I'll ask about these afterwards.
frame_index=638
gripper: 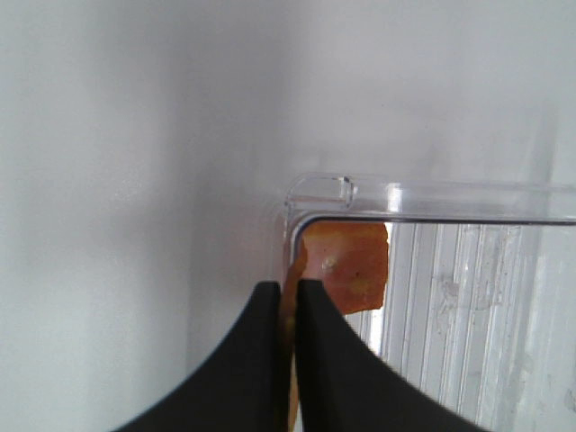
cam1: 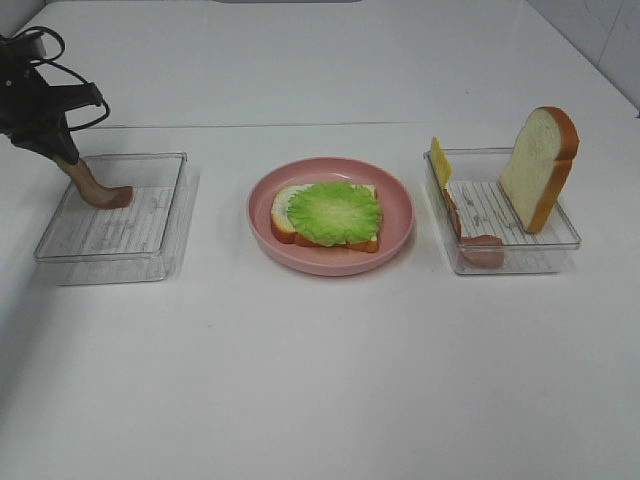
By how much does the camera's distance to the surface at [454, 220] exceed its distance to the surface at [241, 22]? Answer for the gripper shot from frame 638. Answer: ~35mm
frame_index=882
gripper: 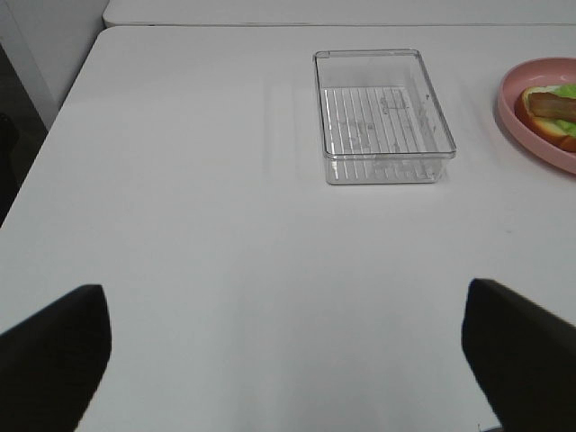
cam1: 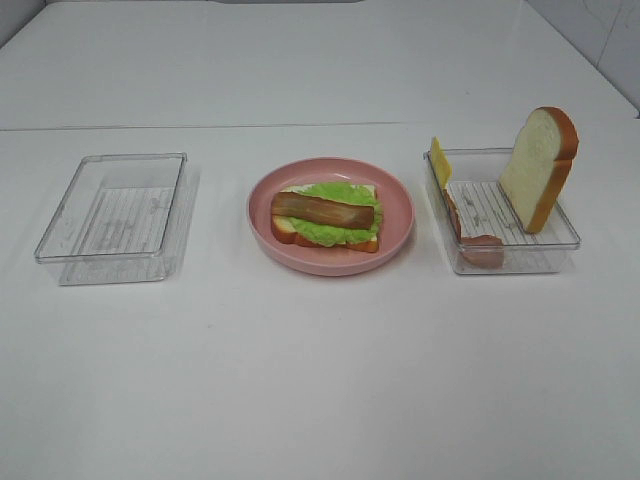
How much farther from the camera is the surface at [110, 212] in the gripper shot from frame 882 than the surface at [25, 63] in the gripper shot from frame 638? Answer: 302mm
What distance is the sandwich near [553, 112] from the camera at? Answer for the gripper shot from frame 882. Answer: ~508mm
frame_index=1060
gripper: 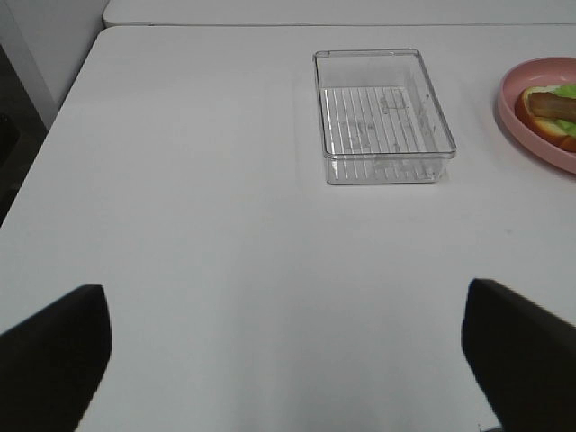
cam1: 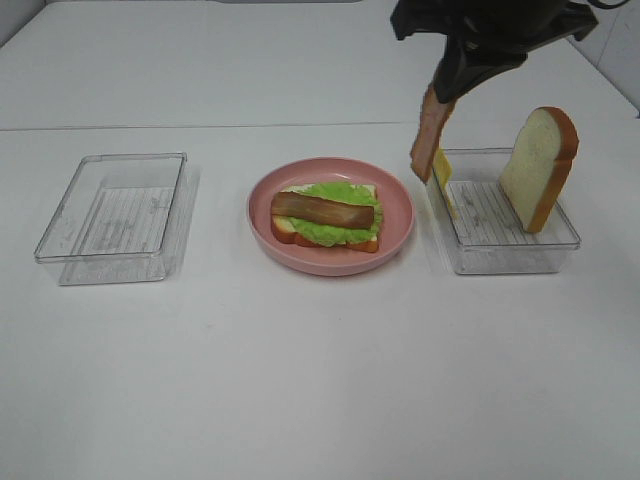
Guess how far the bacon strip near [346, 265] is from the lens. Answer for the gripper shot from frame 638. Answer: ~190mm
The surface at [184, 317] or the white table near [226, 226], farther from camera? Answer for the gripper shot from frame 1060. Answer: the white table near [226, 226]
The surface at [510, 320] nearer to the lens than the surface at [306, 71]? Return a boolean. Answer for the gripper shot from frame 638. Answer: false
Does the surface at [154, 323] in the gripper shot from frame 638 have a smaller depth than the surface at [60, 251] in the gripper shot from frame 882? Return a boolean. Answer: true
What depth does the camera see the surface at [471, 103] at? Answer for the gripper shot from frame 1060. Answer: ~573mm
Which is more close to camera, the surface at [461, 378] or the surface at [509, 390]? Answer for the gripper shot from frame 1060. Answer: the surface at [509, 390]
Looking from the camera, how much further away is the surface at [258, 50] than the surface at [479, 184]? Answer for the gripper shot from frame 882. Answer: ~168mm
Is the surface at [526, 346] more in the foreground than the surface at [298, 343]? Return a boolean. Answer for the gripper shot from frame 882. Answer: true
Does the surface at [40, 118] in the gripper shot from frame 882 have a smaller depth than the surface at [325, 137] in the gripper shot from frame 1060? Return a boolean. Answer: false
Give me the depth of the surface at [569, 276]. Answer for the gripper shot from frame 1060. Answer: ~409mm
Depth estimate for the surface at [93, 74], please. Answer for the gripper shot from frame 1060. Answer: ~612mm
